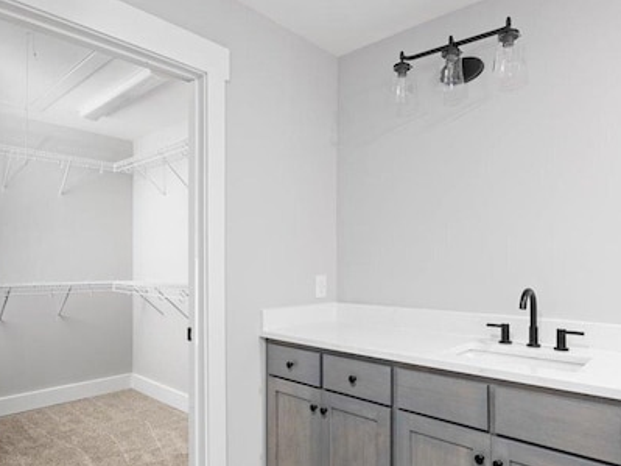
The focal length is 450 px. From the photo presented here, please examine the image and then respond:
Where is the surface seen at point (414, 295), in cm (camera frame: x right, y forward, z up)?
(55, 231, -33)

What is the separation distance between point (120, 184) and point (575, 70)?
397 cm

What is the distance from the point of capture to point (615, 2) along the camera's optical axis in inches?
70.1

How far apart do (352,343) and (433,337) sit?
44cm

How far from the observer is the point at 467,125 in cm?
217

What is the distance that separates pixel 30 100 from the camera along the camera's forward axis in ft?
11.9

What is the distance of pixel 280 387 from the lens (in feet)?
6.94

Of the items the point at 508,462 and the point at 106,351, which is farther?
the point at 106,351

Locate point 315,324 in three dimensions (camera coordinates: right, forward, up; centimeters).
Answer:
(3, 242, -50)

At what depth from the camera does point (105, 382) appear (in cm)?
426

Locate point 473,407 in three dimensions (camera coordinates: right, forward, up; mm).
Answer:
(551, 1448, -587)

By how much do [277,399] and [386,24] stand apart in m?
1.97

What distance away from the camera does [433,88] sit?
231 centimetres

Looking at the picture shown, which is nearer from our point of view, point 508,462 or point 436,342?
point 508,462

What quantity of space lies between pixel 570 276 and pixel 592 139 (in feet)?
1.83

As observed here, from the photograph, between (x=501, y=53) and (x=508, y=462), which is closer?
(x=508, y=462)

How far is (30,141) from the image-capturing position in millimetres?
3978

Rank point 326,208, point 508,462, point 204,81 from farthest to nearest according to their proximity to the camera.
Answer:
point 326,208, point 204,81, point 508,462

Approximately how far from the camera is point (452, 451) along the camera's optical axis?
149 centimetres

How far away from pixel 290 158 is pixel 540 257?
132 centimetres

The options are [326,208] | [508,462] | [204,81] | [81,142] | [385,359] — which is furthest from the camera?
[81,142]

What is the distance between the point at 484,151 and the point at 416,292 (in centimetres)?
76

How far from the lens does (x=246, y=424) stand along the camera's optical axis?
2.12 m
